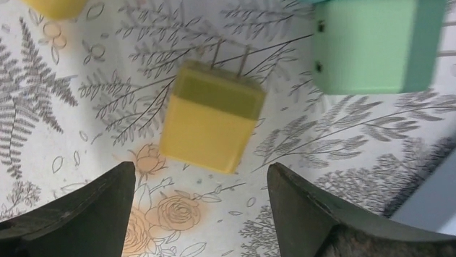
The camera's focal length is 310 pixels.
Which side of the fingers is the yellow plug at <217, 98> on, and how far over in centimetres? My estimate is 0.8 cm right.
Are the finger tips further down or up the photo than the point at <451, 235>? In the photo, the finger tips appear further up.
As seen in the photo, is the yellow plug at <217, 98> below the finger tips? No.
